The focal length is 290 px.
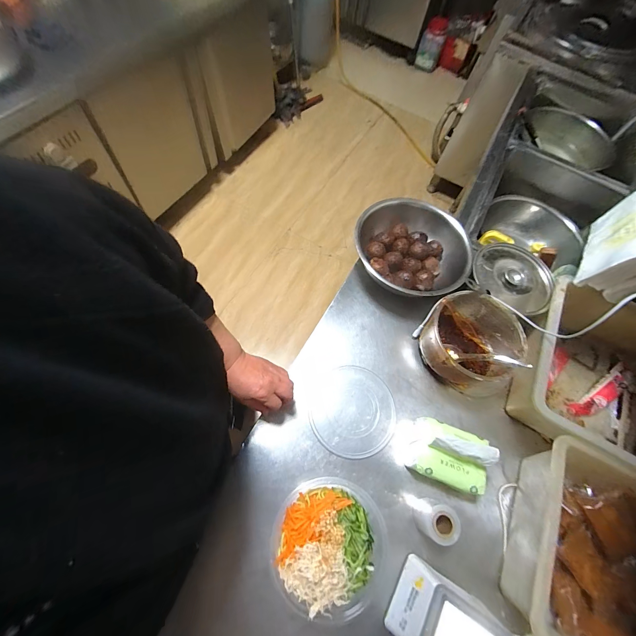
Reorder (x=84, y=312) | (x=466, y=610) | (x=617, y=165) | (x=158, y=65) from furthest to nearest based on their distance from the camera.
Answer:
(x=617, y=165) > (x=158, y=65) > (x=466, y=610) > (x=84, y=312)

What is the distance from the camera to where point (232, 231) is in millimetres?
1701

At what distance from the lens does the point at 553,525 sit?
41.9 cm

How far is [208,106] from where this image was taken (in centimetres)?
136.4

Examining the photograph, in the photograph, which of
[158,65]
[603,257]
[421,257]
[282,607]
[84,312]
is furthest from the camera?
[158,65]

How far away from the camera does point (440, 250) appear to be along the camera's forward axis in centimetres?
71.3

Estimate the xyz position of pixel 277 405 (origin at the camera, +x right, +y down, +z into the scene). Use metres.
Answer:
(-0.068, 0.145, 0.488)

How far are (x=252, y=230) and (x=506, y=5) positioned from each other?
212.4 cm

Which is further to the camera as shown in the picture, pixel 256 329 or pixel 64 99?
pixel 256 329

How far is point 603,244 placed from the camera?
520 mm

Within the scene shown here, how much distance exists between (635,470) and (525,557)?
21.5cm

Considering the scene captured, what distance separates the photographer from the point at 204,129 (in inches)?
57.38

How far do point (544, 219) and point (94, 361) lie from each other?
4.502 feet

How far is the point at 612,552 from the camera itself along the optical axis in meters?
0.45

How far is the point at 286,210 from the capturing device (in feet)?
6.15

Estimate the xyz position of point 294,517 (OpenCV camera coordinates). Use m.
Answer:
(-0.035, 0.295, 0.432)

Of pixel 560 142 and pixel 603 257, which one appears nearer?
pixel 603 257

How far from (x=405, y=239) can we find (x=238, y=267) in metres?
1.13

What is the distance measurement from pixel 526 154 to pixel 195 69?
51.02 inches

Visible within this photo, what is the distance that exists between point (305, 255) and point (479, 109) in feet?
4.11

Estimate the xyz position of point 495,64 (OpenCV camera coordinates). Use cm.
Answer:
(88.2, -125.7, 145.1)

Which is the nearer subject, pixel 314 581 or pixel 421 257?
pixel 314 581

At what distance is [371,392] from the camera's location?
0.58 m
